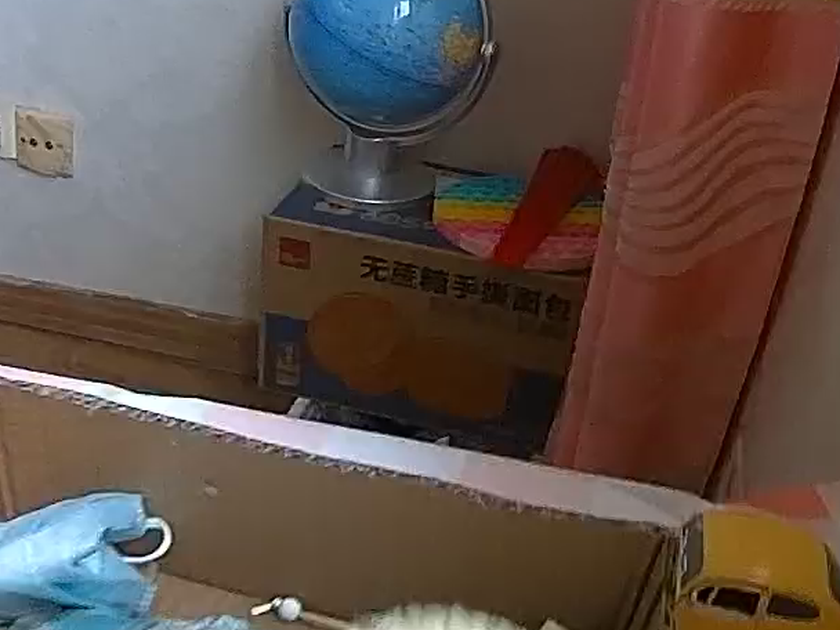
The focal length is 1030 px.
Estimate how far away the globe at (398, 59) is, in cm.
99.8
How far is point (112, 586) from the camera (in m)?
0.265
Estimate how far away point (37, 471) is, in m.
0.329
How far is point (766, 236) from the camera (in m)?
0.739
